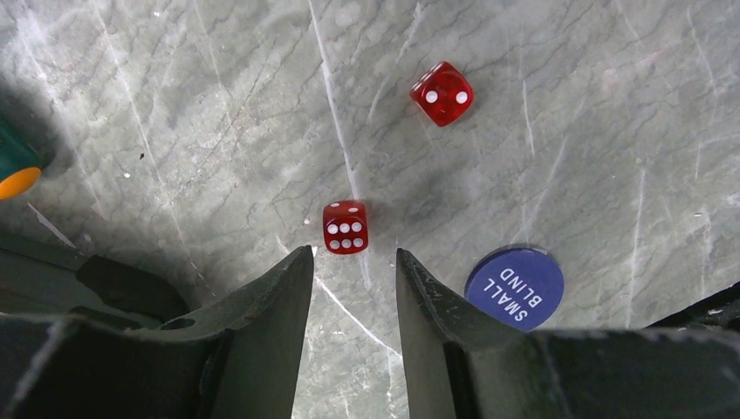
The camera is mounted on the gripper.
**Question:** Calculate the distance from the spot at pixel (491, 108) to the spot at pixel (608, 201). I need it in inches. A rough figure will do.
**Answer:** 3

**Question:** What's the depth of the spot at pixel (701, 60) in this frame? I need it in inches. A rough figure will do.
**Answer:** 6

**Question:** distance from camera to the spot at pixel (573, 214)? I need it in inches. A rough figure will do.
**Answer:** 7

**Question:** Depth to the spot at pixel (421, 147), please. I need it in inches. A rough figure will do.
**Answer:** 6

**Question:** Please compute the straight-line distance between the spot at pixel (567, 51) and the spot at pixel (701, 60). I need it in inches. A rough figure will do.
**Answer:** 2

